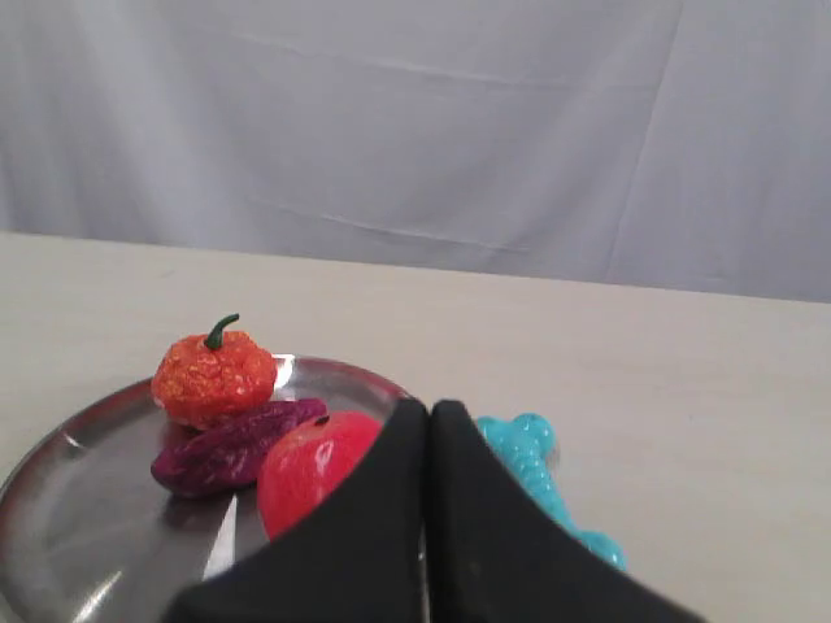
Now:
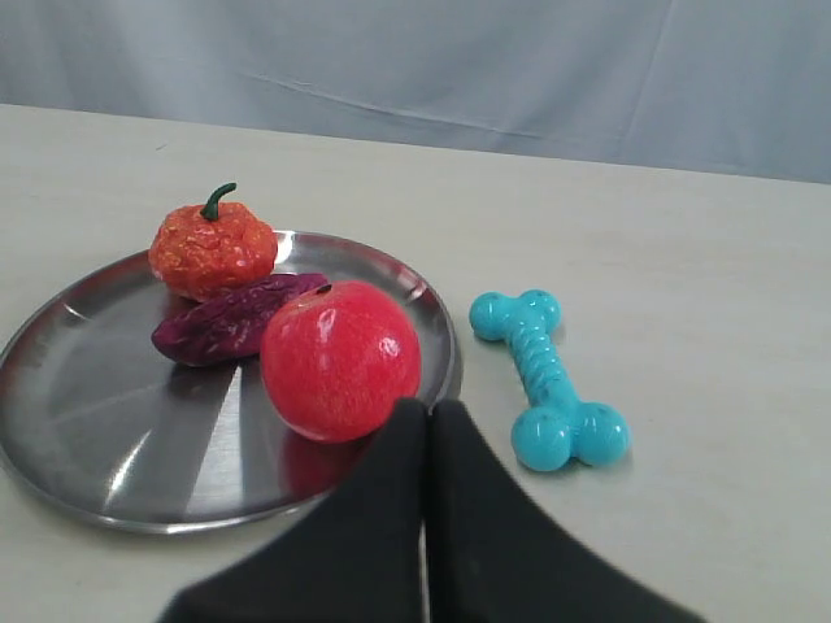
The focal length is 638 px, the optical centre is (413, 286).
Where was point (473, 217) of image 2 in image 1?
[466, 338]
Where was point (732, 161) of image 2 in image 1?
[716, 277]
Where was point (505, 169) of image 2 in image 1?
[497, 290]
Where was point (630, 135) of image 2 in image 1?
[616, 253]
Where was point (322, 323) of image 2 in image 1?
[320, 457]
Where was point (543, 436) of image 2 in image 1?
hidden
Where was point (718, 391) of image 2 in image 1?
[714, 517]
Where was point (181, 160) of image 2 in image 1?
[186, 285]
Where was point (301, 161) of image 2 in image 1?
[302, 284]
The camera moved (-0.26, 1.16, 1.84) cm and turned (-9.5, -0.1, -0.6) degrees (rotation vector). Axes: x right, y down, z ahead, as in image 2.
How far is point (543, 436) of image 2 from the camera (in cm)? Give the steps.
In image 1: hidden, so can't triangulate
Depth by eye ≈ 32.0 cm
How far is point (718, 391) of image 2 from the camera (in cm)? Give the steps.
In image 1: (714, 517)
Lens distortion: small
Corrected for the turn = (714, 517) rotated by (9.5, 0.1, 0.6) degrees = (700, 406)
Shift in x = 700 − 718 = -18 px
Pixels from centre = 700 − 413 = 287 px
Depth = (focal length × move right − pixels from centre × move ahead) ÷ shift = (638 × (-0.26) − 287 × 1.84) ÷ (-18) = (-165.88 − 528.08) ÷ (-18) = -693.96 ÷ (-18) = 38.6 cm
